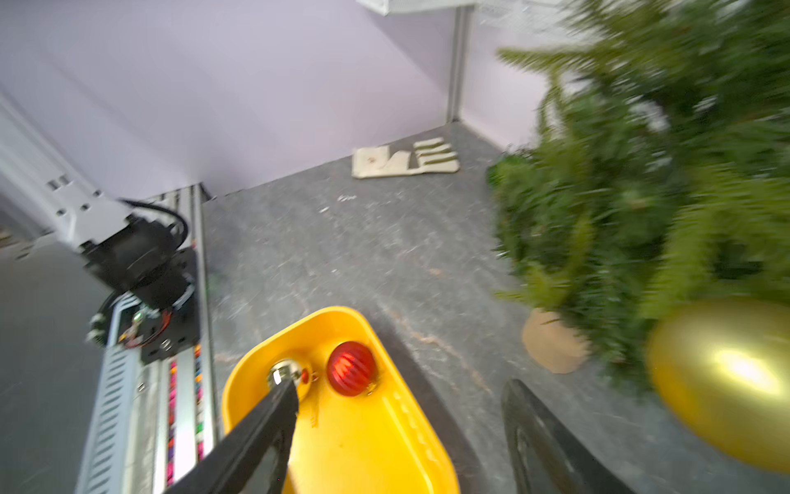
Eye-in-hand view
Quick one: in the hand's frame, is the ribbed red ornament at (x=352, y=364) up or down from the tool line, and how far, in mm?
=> Move 174 mm down.
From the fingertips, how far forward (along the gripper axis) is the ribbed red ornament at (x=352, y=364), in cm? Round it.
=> About 16 cm, forward only.
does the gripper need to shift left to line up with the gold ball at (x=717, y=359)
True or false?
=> False
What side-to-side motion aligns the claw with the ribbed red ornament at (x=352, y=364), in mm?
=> Maybe 54 mm to the left.
